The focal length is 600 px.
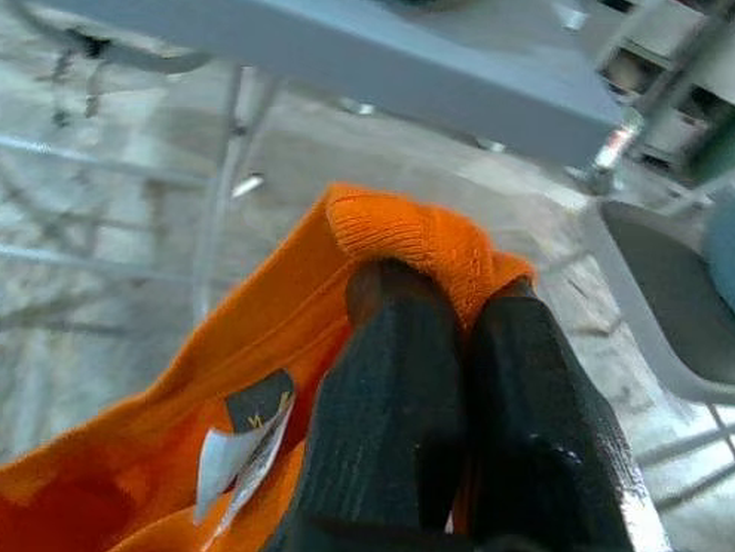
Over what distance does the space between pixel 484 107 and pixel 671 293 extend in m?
0.684

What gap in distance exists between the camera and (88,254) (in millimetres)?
1053

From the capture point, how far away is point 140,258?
3.564 ft

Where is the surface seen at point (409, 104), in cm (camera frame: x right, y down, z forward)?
(2.7, -11.2, 39.1)

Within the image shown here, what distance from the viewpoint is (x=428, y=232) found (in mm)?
83

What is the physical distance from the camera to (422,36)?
0.394 m

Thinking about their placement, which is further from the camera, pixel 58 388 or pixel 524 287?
pixel 58 388

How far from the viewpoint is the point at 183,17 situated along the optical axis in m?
0.328

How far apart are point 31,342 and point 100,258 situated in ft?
0.538

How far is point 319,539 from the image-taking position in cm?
6.2

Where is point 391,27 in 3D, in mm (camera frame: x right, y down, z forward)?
(15, -159, 381)

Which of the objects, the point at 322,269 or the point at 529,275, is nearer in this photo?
the point at 529,275

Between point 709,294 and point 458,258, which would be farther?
point 709,294

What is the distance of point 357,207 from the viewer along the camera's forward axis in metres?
0.088

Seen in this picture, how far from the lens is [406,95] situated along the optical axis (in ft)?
1.265

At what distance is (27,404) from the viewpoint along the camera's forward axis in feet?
2.860

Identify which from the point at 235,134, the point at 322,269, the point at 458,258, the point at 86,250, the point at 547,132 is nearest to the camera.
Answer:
the point at 458,258

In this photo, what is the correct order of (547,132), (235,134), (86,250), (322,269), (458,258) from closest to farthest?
1. (458,258)
2. (322,269)
3. (547,132)
4. (235,134)
5. (86,250)

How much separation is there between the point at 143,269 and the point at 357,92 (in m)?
0.745

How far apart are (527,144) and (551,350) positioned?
1.245 ft

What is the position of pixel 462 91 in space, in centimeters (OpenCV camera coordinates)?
(6.3, -12.2, 39.3)

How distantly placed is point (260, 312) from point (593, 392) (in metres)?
0.067

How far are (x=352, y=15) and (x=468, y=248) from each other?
32.6 cm
